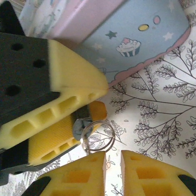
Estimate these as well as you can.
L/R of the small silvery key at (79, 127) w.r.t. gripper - left
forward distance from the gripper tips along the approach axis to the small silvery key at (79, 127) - 1.0 centimetres
